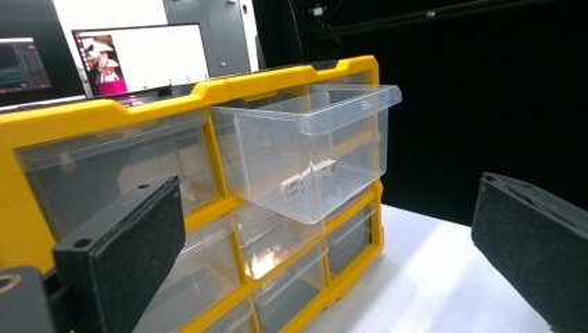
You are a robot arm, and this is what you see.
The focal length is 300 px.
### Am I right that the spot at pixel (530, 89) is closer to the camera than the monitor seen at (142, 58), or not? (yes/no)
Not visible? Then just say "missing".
Yes

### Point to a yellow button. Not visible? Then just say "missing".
missing

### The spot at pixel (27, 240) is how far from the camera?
Somewhere near 165 mm.

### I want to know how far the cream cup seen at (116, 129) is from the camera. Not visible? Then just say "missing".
missing

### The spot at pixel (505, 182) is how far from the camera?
That's 82 mm.

